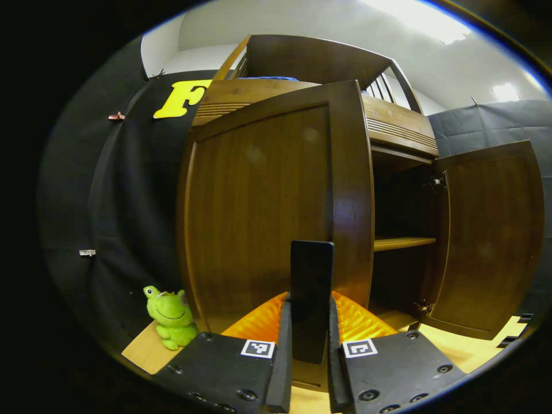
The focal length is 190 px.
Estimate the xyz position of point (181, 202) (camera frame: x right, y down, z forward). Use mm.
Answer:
(-142, -7, 251)

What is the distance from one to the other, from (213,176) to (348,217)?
0.548ft

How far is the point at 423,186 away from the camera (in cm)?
36.1

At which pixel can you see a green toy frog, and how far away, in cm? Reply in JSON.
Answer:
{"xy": [172, 315], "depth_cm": 33.3}

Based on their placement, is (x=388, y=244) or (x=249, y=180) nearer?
(x=249, y=180)

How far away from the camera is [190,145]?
0.256 meters

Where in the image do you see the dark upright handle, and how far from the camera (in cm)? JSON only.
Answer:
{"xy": [311, 299], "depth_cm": 10.6}

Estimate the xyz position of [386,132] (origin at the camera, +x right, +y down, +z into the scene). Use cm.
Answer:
(22.2, -18.0, 30.2)

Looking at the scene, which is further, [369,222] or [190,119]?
[190,119]

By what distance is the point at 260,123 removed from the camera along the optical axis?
0.591ft

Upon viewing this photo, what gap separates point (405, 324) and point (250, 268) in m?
0.485

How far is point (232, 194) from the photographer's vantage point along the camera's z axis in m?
0.195

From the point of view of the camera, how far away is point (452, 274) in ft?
0.772

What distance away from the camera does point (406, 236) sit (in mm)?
394

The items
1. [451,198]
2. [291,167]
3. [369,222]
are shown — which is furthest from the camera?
[451,198]

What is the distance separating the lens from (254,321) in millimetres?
90

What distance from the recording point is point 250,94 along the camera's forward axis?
0.296 m

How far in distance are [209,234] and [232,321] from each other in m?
0.135

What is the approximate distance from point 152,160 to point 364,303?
0.883 m
